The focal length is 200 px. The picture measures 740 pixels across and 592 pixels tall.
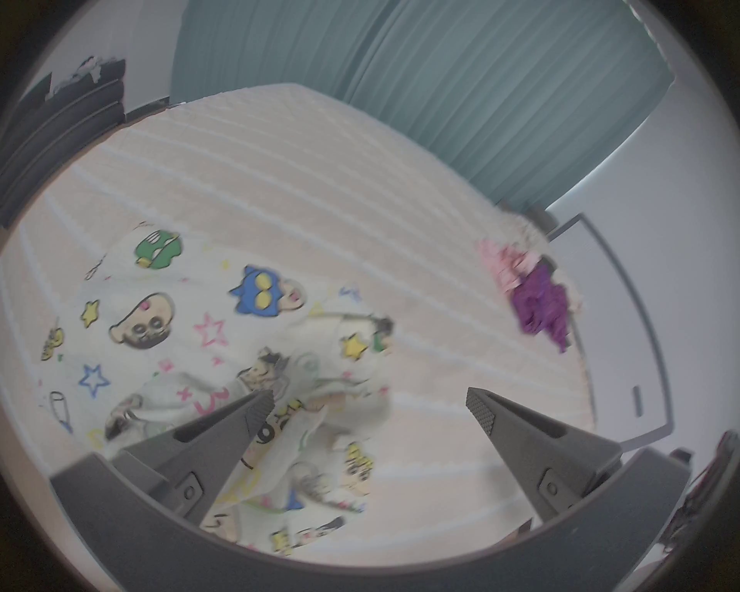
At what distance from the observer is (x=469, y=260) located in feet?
1.488

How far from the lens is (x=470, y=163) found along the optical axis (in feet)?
3.874

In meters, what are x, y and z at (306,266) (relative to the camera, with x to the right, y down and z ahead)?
(-0.073, -0.035, 0.230)

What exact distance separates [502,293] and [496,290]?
0.101 feet

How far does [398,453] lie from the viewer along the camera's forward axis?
0.569ft

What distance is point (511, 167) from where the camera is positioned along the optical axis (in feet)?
3.688

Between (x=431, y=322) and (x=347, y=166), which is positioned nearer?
(x=431, y=322)

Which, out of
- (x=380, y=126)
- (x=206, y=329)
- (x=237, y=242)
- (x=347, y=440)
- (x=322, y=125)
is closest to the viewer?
(x=206, y=329)

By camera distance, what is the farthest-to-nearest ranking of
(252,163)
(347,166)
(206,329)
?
1. (347,166)
2. (252,163)
3. (206,329)

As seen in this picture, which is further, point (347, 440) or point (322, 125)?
point (322, 125)

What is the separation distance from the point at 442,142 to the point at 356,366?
5.059 ft

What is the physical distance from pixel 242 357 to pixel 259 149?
383mm

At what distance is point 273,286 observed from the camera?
0.150 m

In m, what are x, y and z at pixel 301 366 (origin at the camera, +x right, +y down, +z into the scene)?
(-0.049, 0.051, 0.137)

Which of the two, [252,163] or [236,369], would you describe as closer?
[236,369]

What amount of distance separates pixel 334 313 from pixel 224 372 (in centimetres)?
9.3

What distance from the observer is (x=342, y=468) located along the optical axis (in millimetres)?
135

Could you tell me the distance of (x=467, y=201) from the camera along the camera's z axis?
0.740 m

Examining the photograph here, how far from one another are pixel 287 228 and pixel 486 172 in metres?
1.602

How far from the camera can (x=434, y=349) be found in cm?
26.4

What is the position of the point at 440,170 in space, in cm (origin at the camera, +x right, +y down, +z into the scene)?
(32.8, -57.4, 79.4)

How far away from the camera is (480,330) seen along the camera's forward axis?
0.342 m

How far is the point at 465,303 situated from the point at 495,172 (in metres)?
1.465
